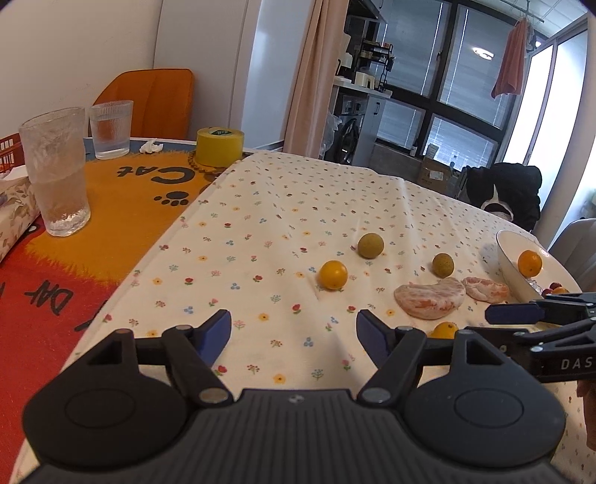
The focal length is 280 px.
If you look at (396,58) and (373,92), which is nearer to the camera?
(373,92)

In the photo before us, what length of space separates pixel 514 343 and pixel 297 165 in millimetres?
428

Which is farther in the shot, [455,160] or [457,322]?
[455,160]

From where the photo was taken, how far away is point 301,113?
112.3cm

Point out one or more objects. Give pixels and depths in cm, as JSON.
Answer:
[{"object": "yellow tape roll", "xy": [220, 146], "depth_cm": 40.0}, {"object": "larger segment", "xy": [430, 299], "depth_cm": 21.5}, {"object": "orange cat mat", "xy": [123, 209], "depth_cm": 27.8}, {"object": "orange chair", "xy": [149, 101], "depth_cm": 81.6}, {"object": "yellow fruit", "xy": [332, 274], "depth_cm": 22.6}]

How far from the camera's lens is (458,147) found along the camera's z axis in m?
2.322

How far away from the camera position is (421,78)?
2180 millimetres

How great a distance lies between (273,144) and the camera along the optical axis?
3.654ft

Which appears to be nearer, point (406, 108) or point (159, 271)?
point (159, 271)

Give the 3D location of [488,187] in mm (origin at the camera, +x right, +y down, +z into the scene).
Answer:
(891, -284, 1030)

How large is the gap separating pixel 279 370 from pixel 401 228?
251 millimetres

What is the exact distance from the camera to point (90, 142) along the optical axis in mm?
385

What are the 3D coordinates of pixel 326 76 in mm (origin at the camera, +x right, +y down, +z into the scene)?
(139, -779, 1074)

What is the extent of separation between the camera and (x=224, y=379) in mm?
151

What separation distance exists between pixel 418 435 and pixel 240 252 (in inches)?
8.66

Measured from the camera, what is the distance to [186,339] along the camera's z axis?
0.289 feet

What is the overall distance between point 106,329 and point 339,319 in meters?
0.172

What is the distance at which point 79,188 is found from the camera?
22.4cm
